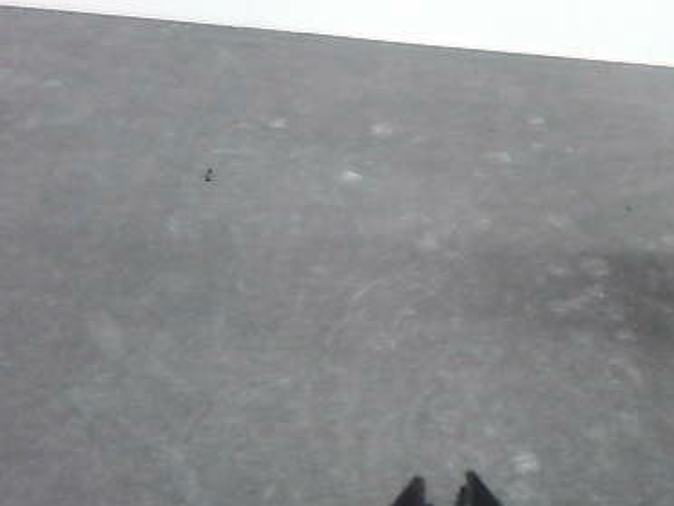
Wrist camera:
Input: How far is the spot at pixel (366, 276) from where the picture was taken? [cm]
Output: about 39cm
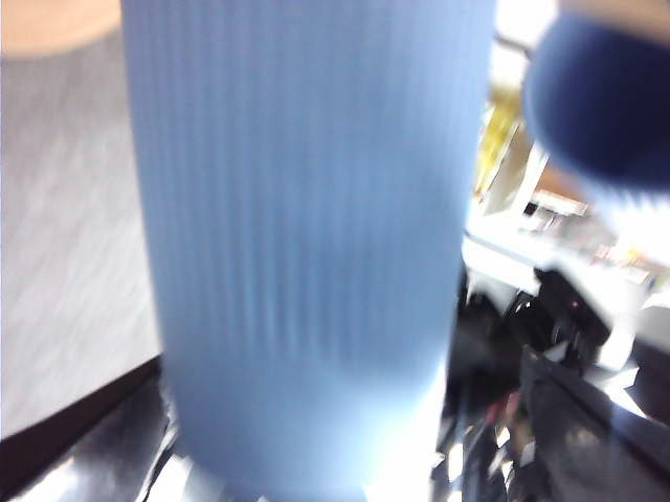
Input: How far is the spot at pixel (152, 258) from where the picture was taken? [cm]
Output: about 8cm
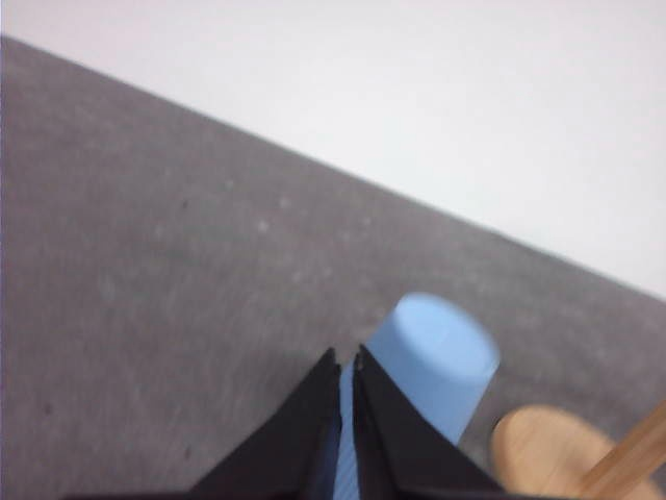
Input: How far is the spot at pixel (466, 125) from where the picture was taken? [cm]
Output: about 73cm
